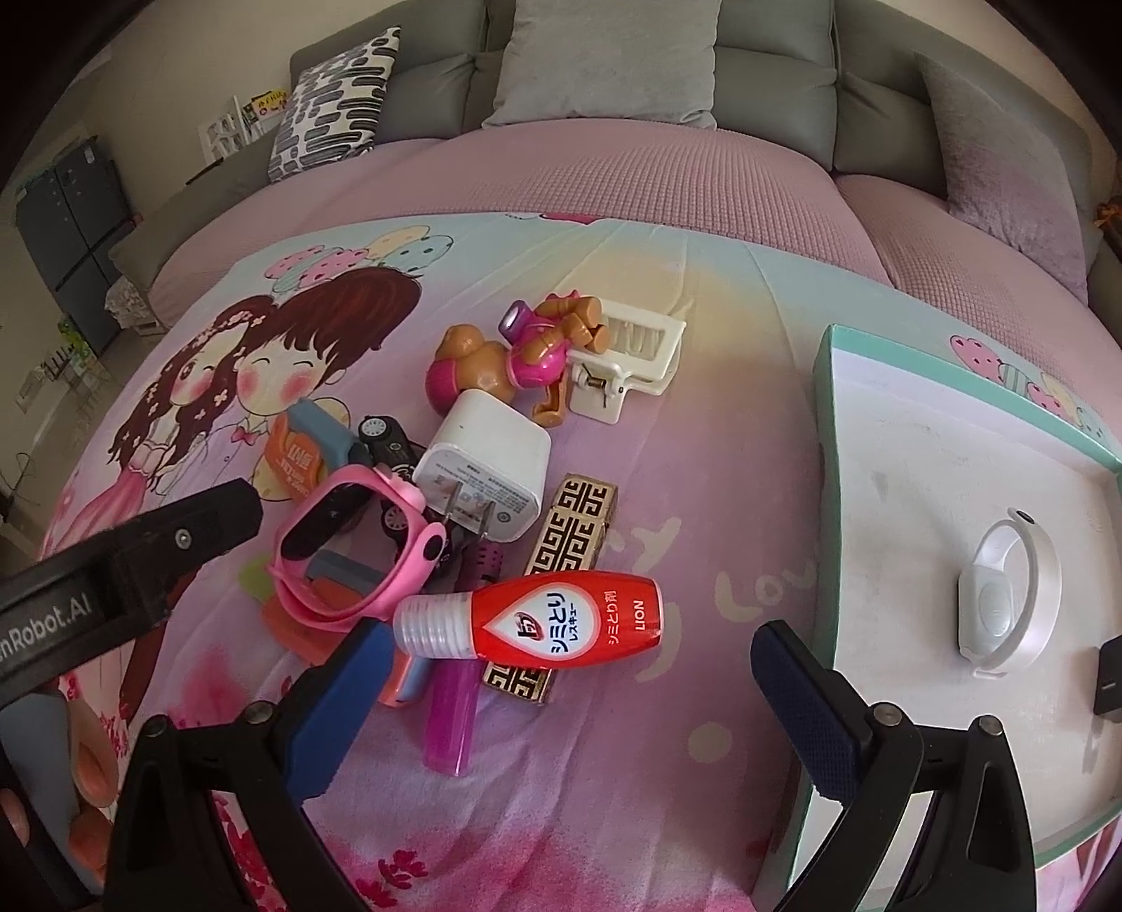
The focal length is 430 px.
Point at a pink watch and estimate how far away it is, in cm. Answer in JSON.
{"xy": [365, 553], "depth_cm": 16.0}
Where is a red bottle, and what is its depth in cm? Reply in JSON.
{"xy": [540, 624], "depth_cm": 11.0}
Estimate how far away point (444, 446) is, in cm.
12.7
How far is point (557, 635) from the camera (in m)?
0.11
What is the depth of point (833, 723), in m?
0.06
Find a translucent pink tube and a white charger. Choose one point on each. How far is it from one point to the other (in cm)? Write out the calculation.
Translucent pink tube: at (449, 722), depth ≈ 11.5 cm
White charger: at (484, 462), depth ≈ 13.0 cm
Offset across the image ≈ 8.0 cm
Depth offset = 13.0 - 11.5 = 1.5 cm
Straight-line distance = √(offset across the image² + depth offset²) = √(8.0² + 1.5²) = 8.1 cm
